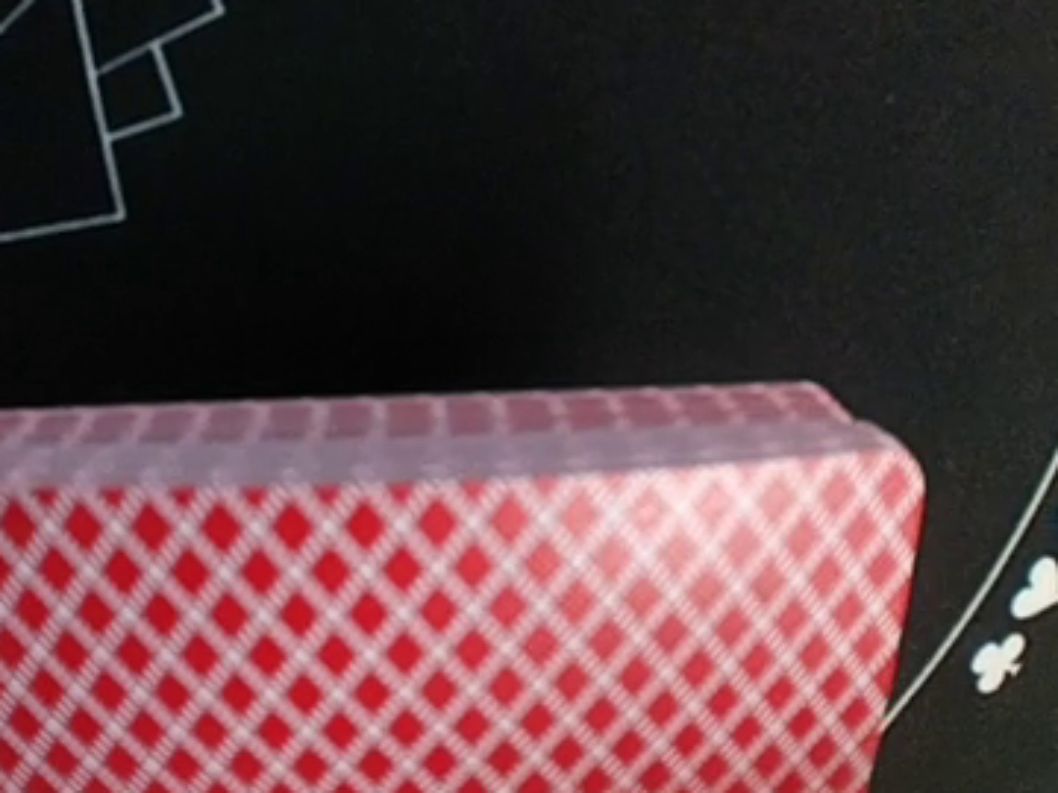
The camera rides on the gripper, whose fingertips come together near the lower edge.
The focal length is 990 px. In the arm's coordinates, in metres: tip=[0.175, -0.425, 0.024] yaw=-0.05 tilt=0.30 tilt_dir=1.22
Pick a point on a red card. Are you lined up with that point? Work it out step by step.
Red card: at (365, 676)
Going straight down, the gripper lands at: (407, 721)
Offset right in the picture ~ -0.006 m
Offset up in the picture ~ 0.032 m
Picture right, in the arm's axes = (cos(yaw), sin(yaw)) = (cos(-0.05), sin(-0.05)) = (0.999, -0.050)
Picture up, in the arm's axes = (-sin(yaw), cos(yaw)) = (0.050, 0.999)
Move = offset right * picture right + offset up * picture up = -0.006 * (0.999, -0.050) + 0.032 * (0.050, 0.999) = (-0.004, 0.032) m
Goal = tip + move = (0.175, -0.425) + (-0.004, 0.032) = (0.171, -0.393) m
Length of the move = sqrt((-0.004)**2 + 0.032**2) = 0.032 m
Lined up (within 0.02 m)? 0.032 >= 0.02, so no
